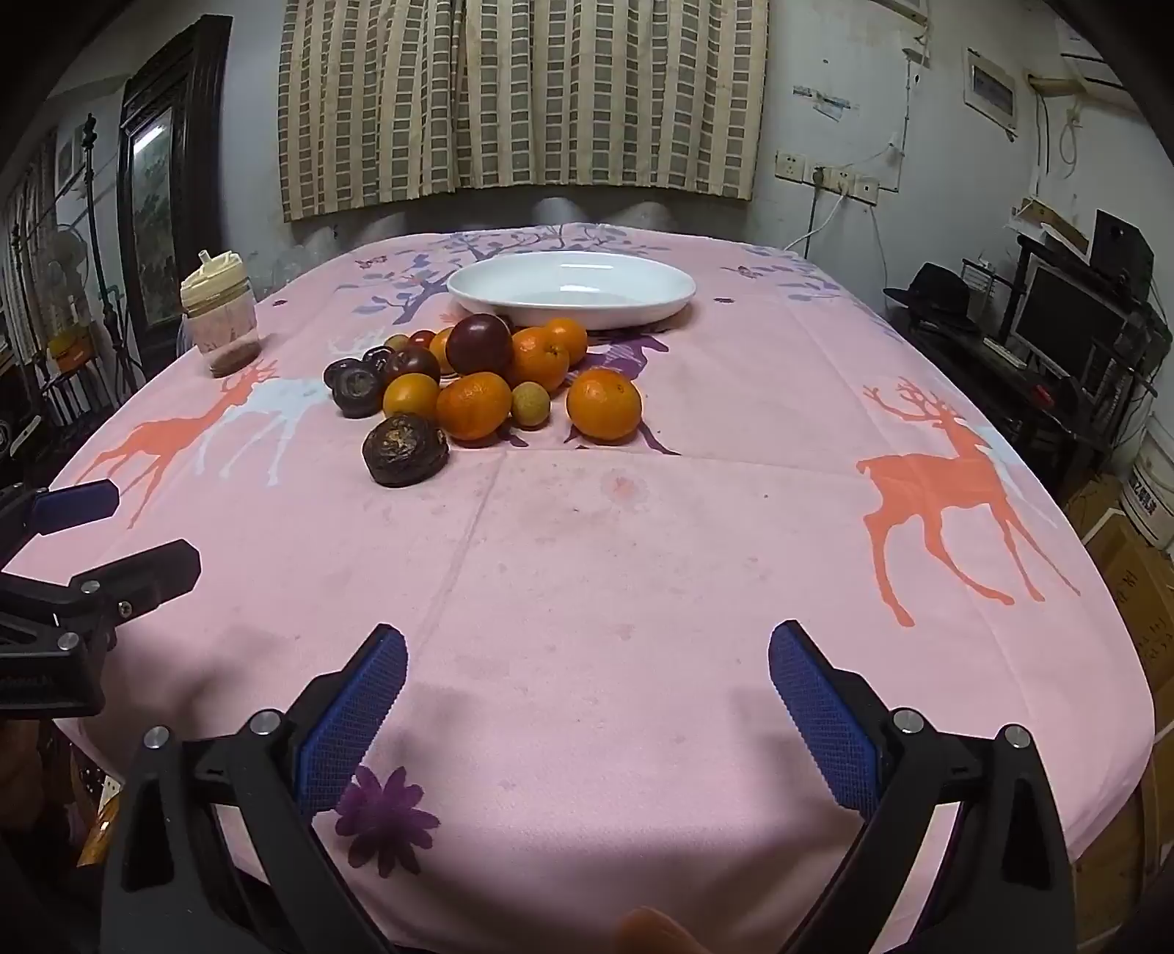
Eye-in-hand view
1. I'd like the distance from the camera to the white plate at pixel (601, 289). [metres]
Approximately 0.474 metres.
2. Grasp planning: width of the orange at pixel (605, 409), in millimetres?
That'd be about 41 millimetres.
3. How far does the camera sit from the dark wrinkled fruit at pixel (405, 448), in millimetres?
About 212 millimetres from the camera.
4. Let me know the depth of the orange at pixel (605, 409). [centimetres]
Around 24.1 centimetres.
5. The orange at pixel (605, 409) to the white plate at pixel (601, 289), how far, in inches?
Close to 11.9 inches.
